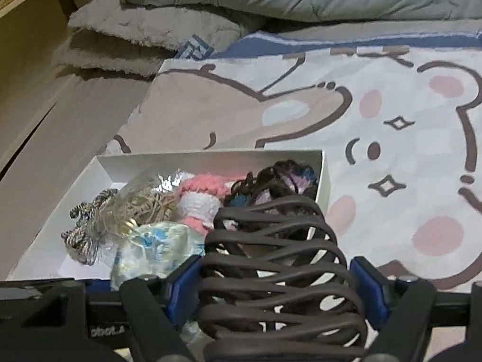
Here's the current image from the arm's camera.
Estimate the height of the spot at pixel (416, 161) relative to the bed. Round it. Approximately 0 centimetres
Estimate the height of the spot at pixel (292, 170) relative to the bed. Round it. Approximately 5 centimetres
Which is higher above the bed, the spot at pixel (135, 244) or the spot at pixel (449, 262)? The spot at pixel (135, 244)
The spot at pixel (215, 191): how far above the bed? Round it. Approximately 4 centimetres
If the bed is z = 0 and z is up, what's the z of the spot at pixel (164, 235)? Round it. Approximately 9 centimetres
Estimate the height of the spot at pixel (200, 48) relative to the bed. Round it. Approximately 3 centimetres
